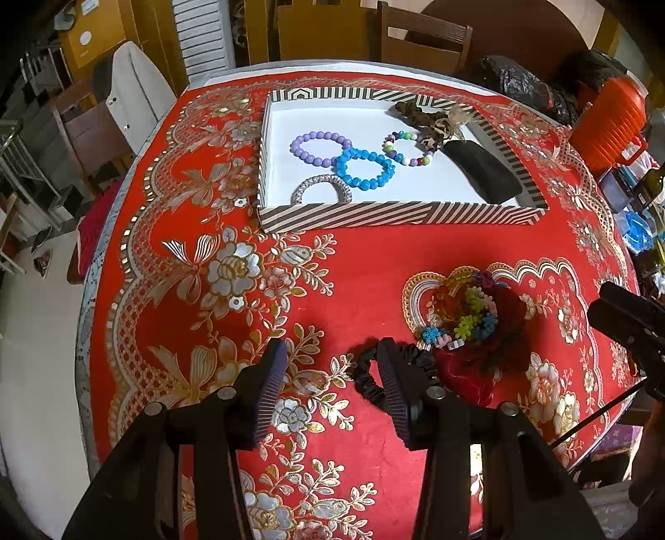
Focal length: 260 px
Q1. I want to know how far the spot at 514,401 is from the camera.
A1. around 16.9 cm

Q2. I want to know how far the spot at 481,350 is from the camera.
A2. around 17.5 cm

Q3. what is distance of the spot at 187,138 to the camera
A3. around 28.2 cm

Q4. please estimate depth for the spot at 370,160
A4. around 26.5 cm

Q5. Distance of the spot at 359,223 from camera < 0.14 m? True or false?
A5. false

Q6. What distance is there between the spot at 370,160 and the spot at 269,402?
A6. around 26.3 cm

